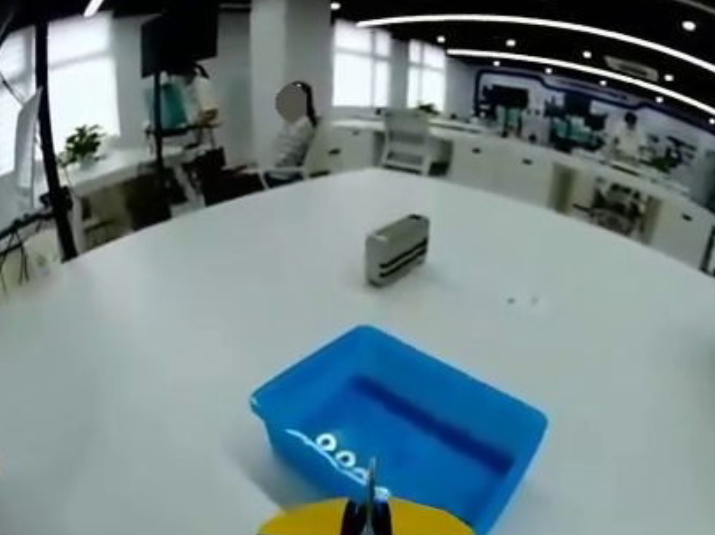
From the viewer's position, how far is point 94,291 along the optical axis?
464mm

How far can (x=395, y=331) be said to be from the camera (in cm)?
38.7

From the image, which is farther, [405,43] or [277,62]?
[405,43]

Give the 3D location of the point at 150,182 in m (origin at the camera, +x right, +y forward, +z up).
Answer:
(-1.375, 2.189, 0.617)

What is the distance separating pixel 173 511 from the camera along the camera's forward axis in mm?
189

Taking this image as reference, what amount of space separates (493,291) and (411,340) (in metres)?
0.169

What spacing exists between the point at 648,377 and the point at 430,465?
0.291 m

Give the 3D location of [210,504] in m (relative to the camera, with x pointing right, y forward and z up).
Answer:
(-0.101, 0.199, -0.155)

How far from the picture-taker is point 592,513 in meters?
0.184

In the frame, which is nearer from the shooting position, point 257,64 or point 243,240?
point 243,240

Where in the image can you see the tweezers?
(368,484)

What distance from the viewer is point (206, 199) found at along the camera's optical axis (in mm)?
2418

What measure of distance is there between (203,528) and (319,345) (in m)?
0.212

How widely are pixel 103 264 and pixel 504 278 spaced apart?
0.660 metres

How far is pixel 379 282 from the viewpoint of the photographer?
46.7 cm

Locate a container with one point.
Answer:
[495,484]

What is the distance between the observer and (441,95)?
5903 millimetres

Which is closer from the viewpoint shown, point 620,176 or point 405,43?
point 620,176

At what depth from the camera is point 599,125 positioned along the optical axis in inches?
165.68
